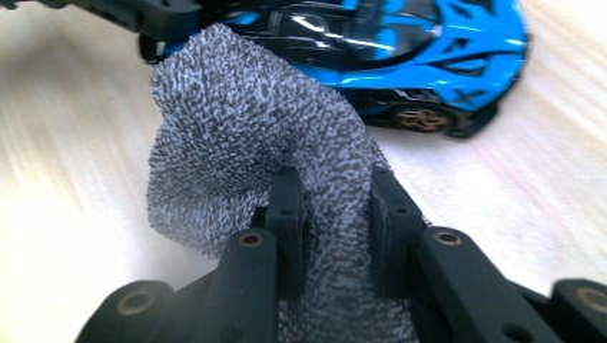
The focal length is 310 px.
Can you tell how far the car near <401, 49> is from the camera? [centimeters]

10.9

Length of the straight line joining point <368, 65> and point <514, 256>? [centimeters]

8.4

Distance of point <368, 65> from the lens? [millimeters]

109

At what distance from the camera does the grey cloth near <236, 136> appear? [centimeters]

8.1

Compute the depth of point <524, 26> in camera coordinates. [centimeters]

10.7

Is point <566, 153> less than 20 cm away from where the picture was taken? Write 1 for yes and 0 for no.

1

